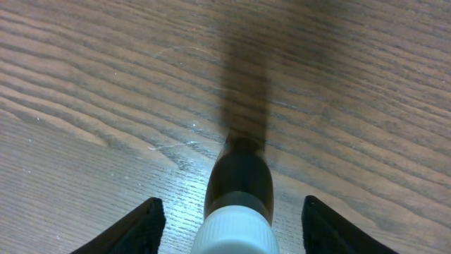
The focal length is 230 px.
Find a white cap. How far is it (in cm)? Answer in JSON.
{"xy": [235, 232], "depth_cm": 6.8}
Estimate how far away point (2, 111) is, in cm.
18.6
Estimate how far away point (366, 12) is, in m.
0.159
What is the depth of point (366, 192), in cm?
17.3
